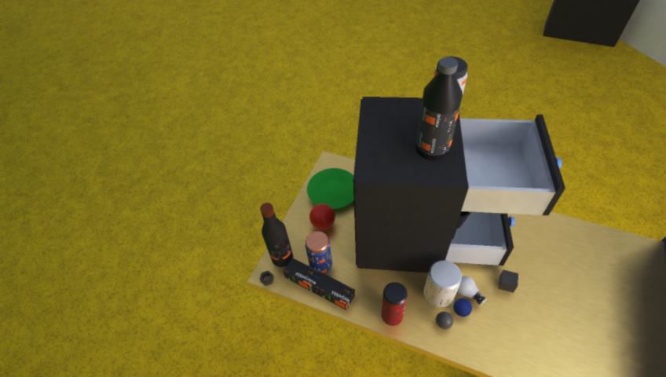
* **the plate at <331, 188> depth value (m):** 1.25
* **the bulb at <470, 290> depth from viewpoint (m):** 0.98
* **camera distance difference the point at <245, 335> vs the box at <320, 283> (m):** 0.82
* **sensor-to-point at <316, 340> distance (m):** 1.81
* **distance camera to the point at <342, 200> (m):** 1.21
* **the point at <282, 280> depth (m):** 1.07
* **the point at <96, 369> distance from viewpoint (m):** 1.79
